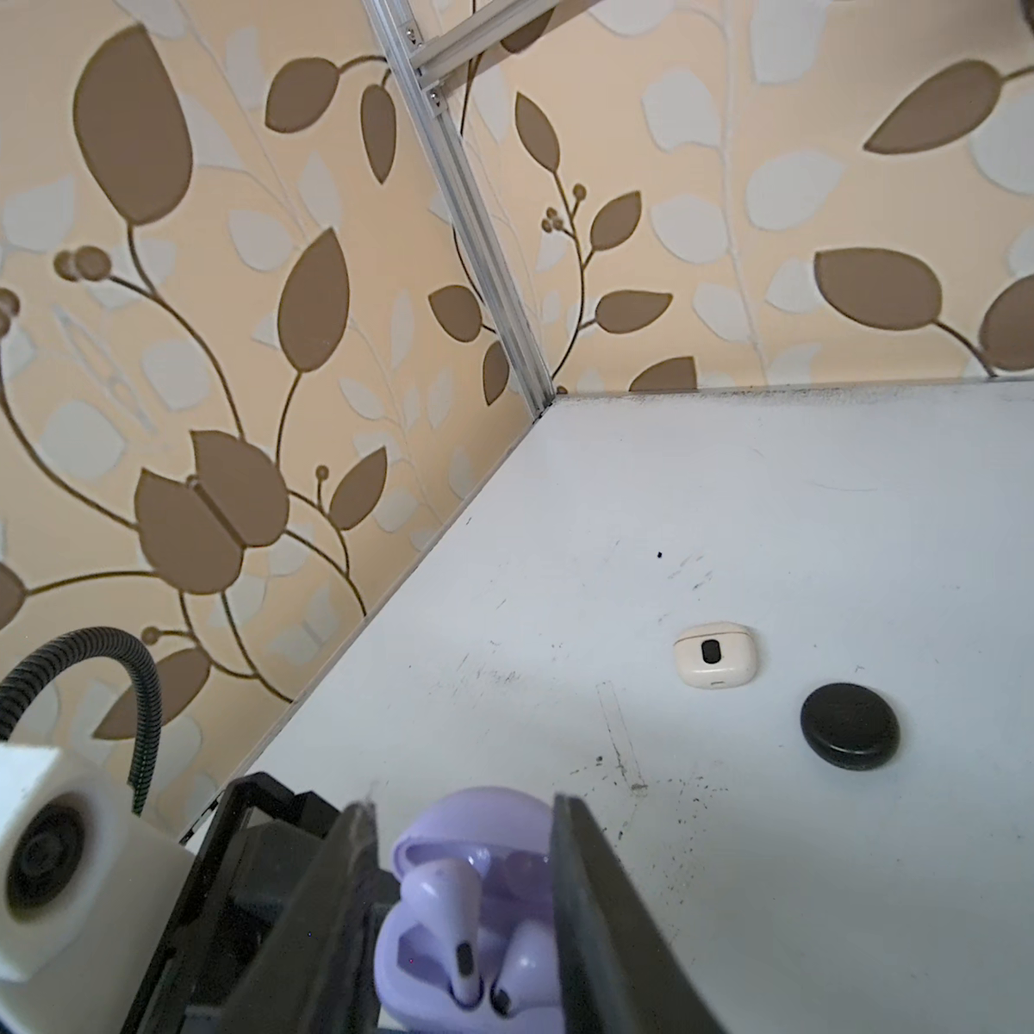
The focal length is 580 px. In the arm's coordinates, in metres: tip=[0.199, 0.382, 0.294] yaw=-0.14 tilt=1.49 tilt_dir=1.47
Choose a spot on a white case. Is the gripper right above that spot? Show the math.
White case: pixel (715, 657)
Going straight down, the gripper lands: below the image
Gap right in the image ≈ 0.072 m
Gap up in the image ≈ 0.234 m
Image right, in the arm's axes = (cos(yaw), sin(yaw)) = (cos(-0.14), sin(-0.14)) = (0.990, -0.140)
Image up, in the arm's axes = (-sin(yaw), cos(yaw)) = (0.140, 0.990)
Move = gap right × image right + gap up × image up = 0.072 × (0.990, -0.140) + 0.234 × (0.140, 0.990) = (0.104, 0.222) m
Goal = tip + move = (0.199, 0.382) + (0.104, 0.222) = (0.303, 0.604) m
Length of the move = √(0.104² + 0.222²) = 0.245 m
Lined up (within 0.02 m)? 0.245 ≥ 0.02, so no
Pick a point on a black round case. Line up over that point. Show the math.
Black round case: pixel (849, 725)
Going straight down, the gripper lands: below the image
Gap right in the image ≈ 0.123 m
Gap up in the image ≈ 0.167 m
Image right, in the arm's axes = (cos(yaw), sin(yaw)) = (cos(-0.14), sin(-0.14)) = (0.990, -0.140)
Image up, in the arm's axes = (-sin(yaw), cos(yaw)) = (0.140, 0.990)
Move = gap right × image right + gap up × image up = 0.123 × (0.990, -0.140) + 0.167 × (0.140, 0.990) = (0.145, 0.148) m
Goal = tip + move = (0.199, 0.382) + (0.145, 0.148) = (0.344, 0.530) m
Length of the move = √(0.145² + 0.148²) = 0.207 m
Lined up already (within 0.02 m)? 0.207 ≥ 0.02, so no
